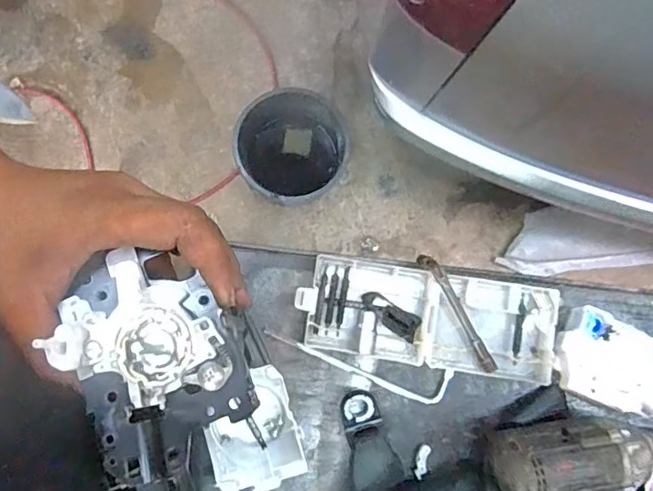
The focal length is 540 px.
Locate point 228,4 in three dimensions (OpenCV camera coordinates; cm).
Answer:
(-28.6, -70.1, 151.4)

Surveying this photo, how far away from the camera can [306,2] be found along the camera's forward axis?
1.543 m

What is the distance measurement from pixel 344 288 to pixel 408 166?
997 mm

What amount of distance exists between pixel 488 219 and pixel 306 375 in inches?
42.75

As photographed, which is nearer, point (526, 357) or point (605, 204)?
point (526, 357)

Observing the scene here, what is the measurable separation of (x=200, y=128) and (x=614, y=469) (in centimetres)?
126.4

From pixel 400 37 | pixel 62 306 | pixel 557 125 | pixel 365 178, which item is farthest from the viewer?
pixel 365 178

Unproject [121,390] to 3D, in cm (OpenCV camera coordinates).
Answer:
(-10.1, 7.1, 25.6)

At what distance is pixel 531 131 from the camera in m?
1.204

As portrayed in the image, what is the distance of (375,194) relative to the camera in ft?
4.809

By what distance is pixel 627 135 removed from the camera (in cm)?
120.0

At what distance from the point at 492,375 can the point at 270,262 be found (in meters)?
0.228

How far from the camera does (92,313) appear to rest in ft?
0.857

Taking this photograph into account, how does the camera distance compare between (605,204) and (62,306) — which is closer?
(62,306)

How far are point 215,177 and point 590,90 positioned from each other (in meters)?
0.887

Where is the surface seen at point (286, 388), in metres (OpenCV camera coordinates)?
(-0.039, 0.133, 0.507)

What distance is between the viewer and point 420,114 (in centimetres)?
101.2

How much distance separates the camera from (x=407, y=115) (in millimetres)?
1009

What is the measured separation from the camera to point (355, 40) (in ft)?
5.015

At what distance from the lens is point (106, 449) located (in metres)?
0.249

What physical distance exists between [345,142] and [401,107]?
334mm

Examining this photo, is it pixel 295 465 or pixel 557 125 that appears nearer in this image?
pixel 295 465

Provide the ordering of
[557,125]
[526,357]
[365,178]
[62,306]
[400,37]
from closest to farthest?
1. [62,306]
2. [526,357]
3. [400,37]
4. [557,125]
5. [365,178]
